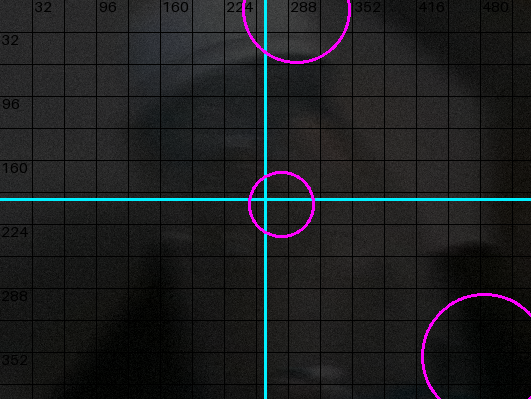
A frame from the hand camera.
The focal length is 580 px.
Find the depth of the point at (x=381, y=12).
6.0in
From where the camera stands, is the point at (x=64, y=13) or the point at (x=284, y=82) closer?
The point at (x=284, y=82)
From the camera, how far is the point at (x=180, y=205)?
3.3in
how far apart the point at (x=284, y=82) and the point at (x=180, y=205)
0.9in
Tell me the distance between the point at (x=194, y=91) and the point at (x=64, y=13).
2.4in
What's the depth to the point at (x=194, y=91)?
3.2in
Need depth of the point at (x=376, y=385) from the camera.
2.6in
